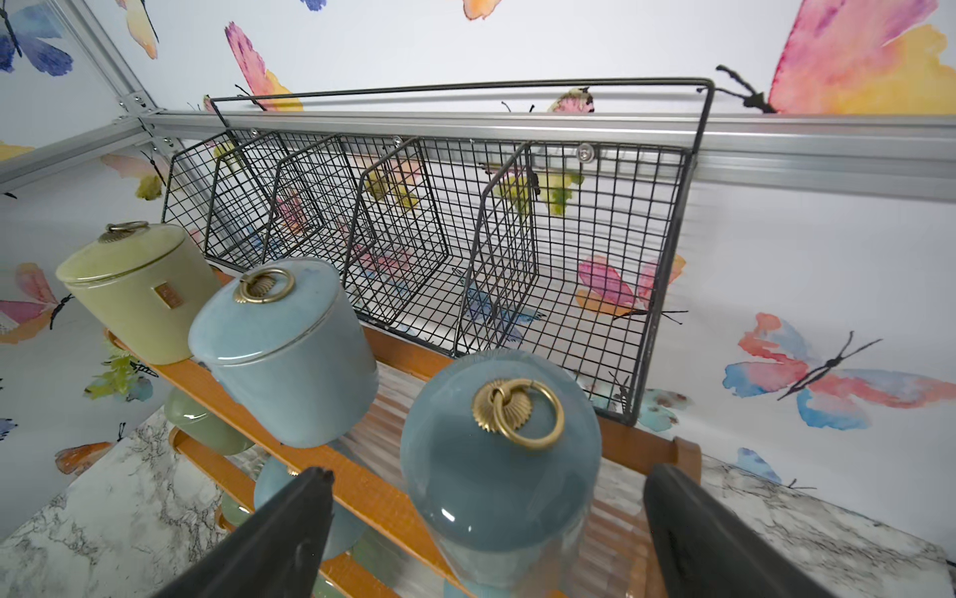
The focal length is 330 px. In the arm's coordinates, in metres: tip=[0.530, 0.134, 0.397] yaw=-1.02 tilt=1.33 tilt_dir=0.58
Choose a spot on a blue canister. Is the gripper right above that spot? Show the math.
Blue canister: pixel (518, 455)
Going straight down, the gripper lands at: (502, 514)
Error right in the picture: about 0.006 m
Error up in the picture: about 0.014 m
Picture right, in the arm's axes = (cos(yaw), sin(yaw)) = (cos(-1.02), sin(-1.02)) = (0.523, -0.852)
Picture up, in the arm's axes = (-sin(yaw), cos(yaw)) = (0.852, 0.523)
Move = error right * picture right + error up * picture up = 0.006 * (0.523, -0.852) + 0.014 * (0.852, 0.523) = (0.015, 0.002) m
New position = tip + move = (0.530, 0.134) + (0.015, 0.002) = (0.545, 0.136) m
Length of the move = sqrt(0.015^2 + 0.002^2) = 0.015 m
Lined up (within 0.02 m)? 0.015 < 0.02, so yes
